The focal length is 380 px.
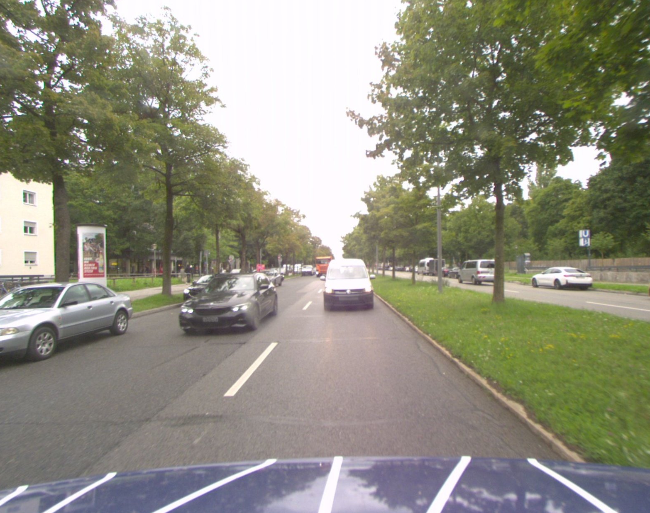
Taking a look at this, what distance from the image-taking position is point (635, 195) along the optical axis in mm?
44545

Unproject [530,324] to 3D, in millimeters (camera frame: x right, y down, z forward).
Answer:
(4476, 1477, 7994)

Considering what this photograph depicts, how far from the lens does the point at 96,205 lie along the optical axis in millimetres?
46680

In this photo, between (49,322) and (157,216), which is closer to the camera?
(49,322)

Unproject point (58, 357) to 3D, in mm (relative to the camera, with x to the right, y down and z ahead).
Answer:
(-5477, 2092, 7945)

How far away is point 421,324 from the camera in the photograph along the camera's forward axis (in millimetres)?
8569

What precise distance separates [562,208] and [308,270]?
148ft

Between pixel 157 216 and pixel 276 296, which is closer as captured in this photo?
pixel 276 296

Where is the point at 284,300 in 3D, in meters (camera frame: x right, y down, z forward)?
(-1.98, 2.23, 19.12)

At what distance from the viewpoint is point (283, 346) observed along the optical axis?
7.90m

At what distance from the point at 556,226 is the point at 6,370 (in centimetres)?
7181

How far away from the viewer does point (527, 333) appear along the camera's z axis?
719cm

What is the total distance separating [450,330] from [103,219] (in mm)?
50248

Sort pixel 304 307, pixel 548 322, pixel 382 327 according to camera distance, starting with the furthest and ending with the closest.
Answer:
pixel 304 307
pixel 382 327
pixel 548 322

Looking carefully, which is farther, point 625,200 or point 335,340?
point 625,200

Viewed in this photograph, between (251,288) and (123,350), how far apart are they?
3806 millimetres

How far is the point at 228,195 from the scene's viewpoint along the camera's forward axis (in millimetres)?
18241

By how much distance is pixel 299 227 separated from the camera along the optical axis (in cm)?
5801

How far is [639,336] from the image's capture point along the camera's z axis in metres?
6.86

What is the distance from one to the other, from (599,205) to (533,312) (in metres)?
50.3

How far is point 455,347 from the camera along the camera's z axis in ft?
20.3

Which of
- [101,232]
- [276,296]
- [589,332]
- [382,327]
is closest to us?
[589,332]

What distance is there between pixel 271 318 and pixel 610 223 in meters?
51.9
